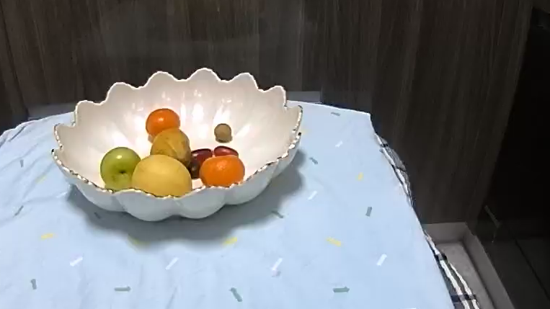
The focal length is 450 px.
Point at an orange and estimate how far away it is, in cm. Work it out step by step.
Position in the image: (221, 169)
Edges: (200, 171), (244, 171)
Apparent span = 244 - 200 = 44 px
True span: about 4.6 cm
Distance = focal length * true span / apparent span = 450 * 4.6 / 44 = 47.0 cm
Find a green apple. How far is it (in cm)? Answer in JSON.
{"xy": [117, 166], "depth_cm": 45.7}
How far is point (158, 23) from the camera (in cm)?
71.5
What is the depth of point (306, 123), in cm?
59.6
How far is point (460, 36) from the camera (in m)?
0.718
